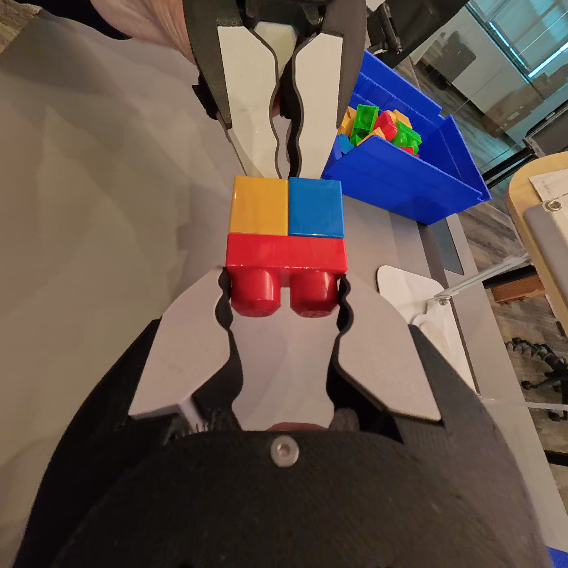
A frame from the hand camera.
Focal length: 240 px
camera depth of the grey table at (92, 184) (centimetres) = 20.8
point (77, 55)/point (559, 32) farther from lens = point (559, 32)
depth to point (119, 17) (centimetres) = 16.2
